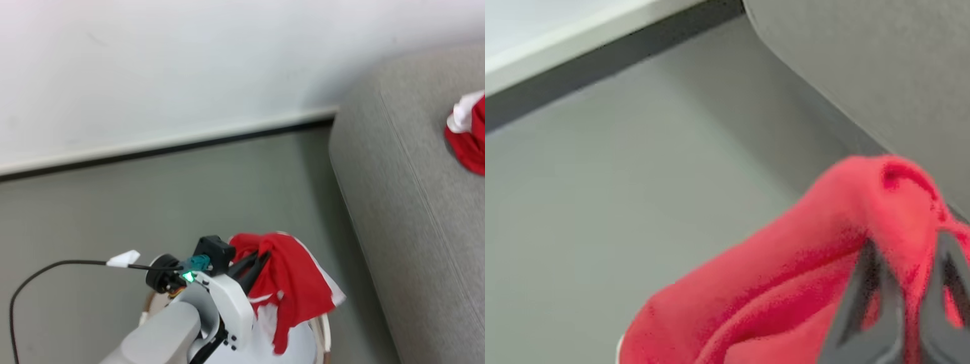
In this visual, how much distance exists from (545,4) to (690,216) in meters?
0.21

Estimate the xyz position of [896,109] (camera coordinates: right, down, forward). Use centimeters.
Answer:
(11.6, -5.1, 41.3)

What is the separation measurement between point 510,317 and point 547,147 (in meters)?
0.17

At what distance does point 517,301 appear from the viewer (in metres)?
0.51

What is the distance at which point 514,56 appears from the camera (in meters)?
0.56

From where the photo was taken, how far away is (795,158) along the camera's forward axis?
59.5 centimetres

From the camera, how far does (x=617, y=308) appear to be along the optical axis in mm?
508

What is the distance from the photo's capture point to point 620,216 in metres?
0.56

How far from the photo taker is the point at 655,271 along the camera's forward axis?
0.53 meters

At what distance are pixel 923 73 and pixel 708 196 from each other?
253 millimetres

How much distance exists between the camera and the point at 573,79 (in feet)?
2.03

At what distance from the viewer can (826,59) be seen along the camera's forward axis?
1.479 feet

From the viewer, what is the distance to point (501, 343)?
0.49 metres

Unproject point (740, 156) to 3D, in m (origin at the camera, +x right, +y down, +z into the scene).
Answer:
(0.014, -0.024, 0.599)

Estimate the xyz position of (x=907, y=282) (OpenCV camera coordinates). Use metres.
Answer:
(0.026, 0.015, 0.085)

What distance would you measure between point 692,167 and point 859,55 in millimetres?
225
